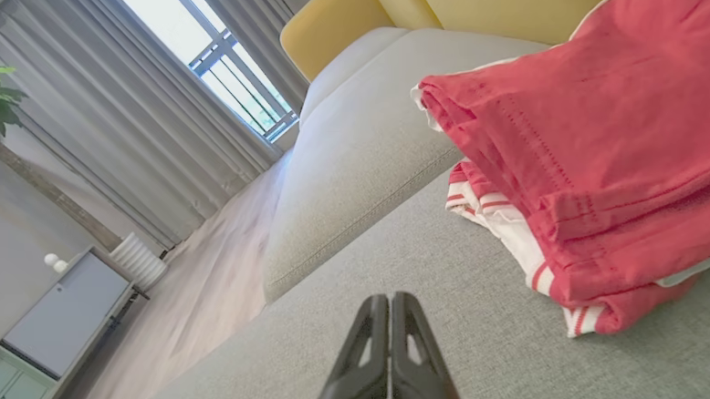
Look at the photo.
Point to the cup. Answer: I can't spot any cup.
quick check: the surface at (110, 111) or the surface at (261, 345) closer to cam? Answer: The nearer one is the surface at (261, 345).
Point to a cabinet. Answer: (64, 309)
